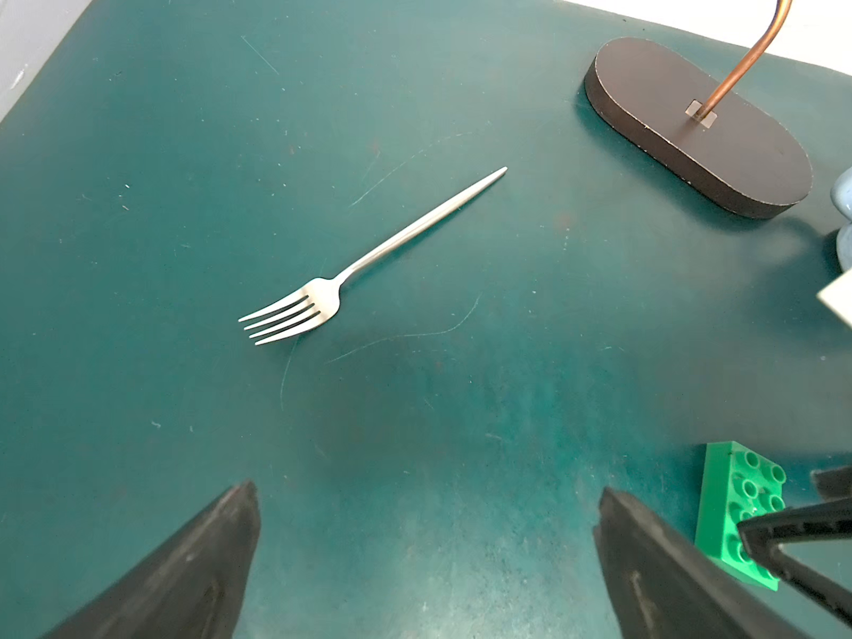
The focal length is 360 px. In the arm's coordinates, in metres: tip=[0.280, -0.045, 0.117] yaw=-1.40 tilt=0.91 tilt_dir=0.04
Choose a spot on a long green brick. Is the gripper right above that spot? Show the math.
Long green brick: pixel (744, 480)
Spot straight below the gripper: (398, 500)
Error right in the image ~ 0.195 m
Error up in the image ~ 0.008 m
Image right, in the arm's axes = (cos(yaw), sin(yaw)) = (cos(-1.40), sin(-1.40)) = (0.170, -0.985)
Image up, in the arm's axes = (-sin(yaw), cos(yaw)) = (0.985, 0.170)
Move = error right * image right + error up * image up = 0.195 * (0.170, -0.985) + 0.008 * (0.985, 0.170) = (0.041, -0.191) m
New position = tip + move = (0.280, -0.045) + (0.041, -0.191) = (0.321, -0.236) m
Distance to move = sqrt(0.041**2 + (-0.191)**2) = 0.195 m
Lined up (within 0.02 m)? 0.195 >= 0.02, so no
